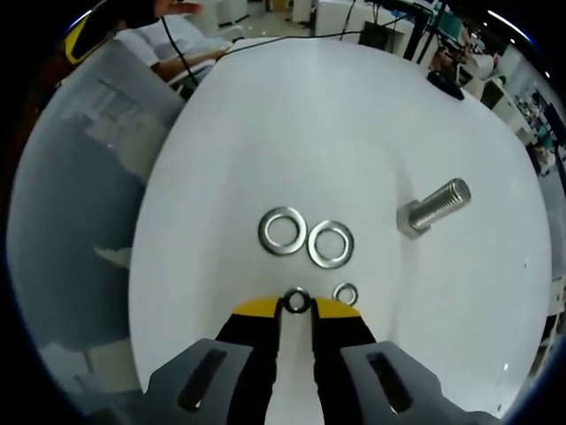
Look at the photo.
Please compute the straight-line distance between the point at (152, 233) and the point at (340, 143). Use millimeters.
190 mm
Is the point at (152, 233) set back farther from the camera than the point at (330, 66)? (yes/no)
no
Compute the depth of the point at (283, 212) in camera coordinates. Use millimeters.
139 mm
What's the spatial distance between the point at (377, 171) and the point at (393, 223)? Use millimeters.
49 mm
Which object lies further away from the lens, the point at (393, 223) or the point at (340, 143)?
the point at (340, 143)
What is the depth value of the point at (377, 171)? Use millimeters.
151 mm
